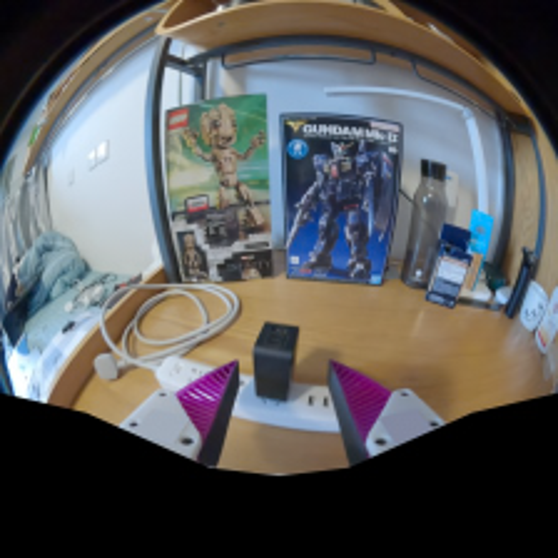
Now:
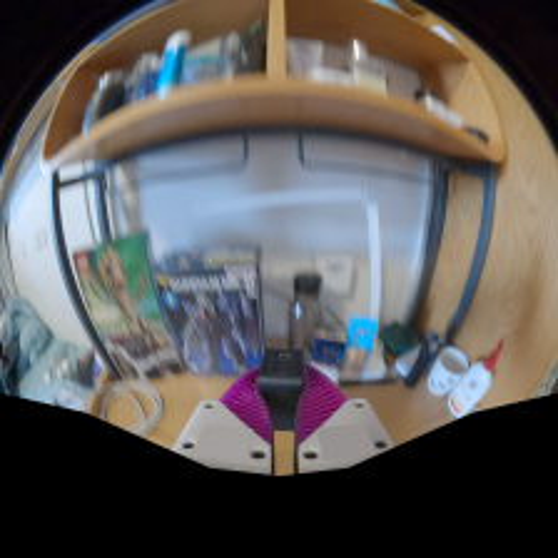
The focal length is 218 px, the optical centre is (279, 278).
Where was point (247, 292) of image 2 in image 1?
[390, 149]
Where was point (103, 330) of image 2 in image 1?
[179, 200]
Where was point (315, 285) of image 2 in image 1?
[441, 171]
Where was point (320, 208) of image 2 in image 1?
[426, 126]
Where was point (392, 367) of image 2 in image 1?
[494, 294]
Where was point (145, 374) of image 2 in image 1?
[219, 270]
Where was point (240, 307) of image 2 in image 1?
[379, 165]
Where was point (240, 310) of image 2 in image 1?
[378, 168]
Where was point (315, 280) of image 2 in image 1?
[441, 166]
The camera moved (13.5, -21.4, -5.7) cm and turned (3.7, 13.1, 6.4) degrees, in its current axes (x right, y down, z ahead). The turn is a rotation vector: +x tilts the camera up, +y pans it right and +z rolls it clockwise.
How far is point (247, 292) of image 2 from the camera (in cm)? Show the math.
Same point in image 1: (390, 149)
Lens distortion: too large to triangulate
Estimated depth ~ 35.4 cm
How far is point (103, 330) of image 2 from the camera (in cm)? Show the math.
Same point in image 1: (179, 200)
Lens distortion: too large to triangulate
Estimated depth ~ 36.6 cm
